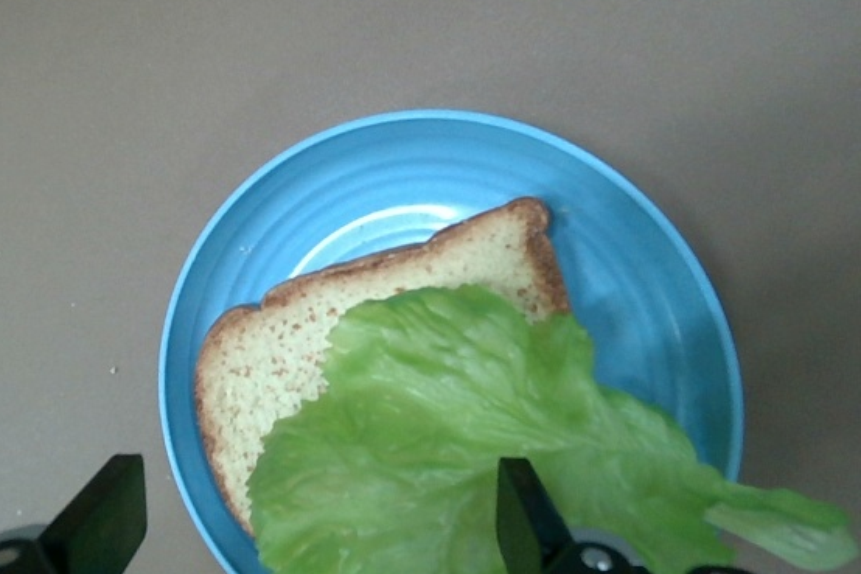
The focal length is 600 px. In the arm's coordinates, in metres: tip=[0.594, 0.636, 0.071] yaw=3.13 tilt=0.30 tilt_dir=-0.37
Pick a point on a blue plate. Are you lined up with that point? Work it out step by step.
Blue plate: pixel (375, 181)
Going straight down, the gripper lands at: (327, 472)
Error right in the picture ≈ -0.003 m
Error up in the picture ≈ 0.085 m
Picture right, in the arm's axes = (cos(yaw), sin(yaw)) = (cos(3.13), sin(3.13)) = (-1.000, 0.012)
Picture up, in the arm's axes = (-sin(yaw), cos(yaw)) = (-0.012, -1.000)
Move = error right * picture right + error up * picture up = -0.003 * (-1.000, 0.012) + 0.085 * (-0.012, -1.000) = (0.002, -0.085) m
New position = tip + move = (0.594, 0.636) + (0.002, -0.085) = (0.596, 0.551) m
Length of the move = sqrt(0.002^2 + (-0.085)^2) = 0.085 m
Lined up (within 0.02 m)? 0.085 >= 0.02, so no
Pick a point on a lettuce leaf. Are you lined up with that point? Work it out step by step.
Lettuce leaf: pixel (372, 484)
Going straight down, the gripper lands at: (327, 472)
Error right in the picture ≈ 0.012 m
Error up in the picture ≈ -0.003 m
Picture right, in the arm's axes = (cos(yaw), sin(yaw)) = (cos(3.13), sin(3.13)) = (-1.000, 0.012)
Picture up, in the arm's axes = (-sin(yaw), cos(yaw)) = (-0.012, -1.000)
Move = error right * picture right + error up * picture up = 0.012 * (-1.000, 0.012) + (-0.003) * (-0.012, -1.000) = (-0.012, 0.003) m
New position = tip + move = (0.594, 0.636) + (-0.012, 0.003) = (0.582, 0.639) m
Length of the move = sqrt((-0.012)^2 + 0.003^2) = 0.012 m
Lined up (within 0.02 m)? 0.012 < 0.02, so yes
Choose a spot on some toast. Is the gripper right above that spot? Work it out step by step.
Toast: pixel (261, 355)
Going straight down, the gripper lands at: (327, 472)
Error right in the picture ≈ -0.042 m
Error up in the picture ≈ 0.022 m
Picture right, in the arm's axes = (cos(yaw), sin(yaw)) = (cos(3.13), sin(3.13)) = (-1.000, 0.012)
Picture up, in the arm's axes = (-sin(yaw), cos(yaw)) = (-0.012, -1.000)
Move = error right * picture right + error up * picture up = -0.042 * (-1.000, 0.012) + 0.022 * (-0.012, -1.000) = (0.042, -0.023) m
New position = tip + move = (0.594, 0.636) + (0.042, -0.023) = (0.636, 0.613) m
Length of the move = sqrt(0.042^2 + (-0.023)^2) = 0.048 m
Lined up (within 0.02 m)? 0.048 >= 0.02, so no
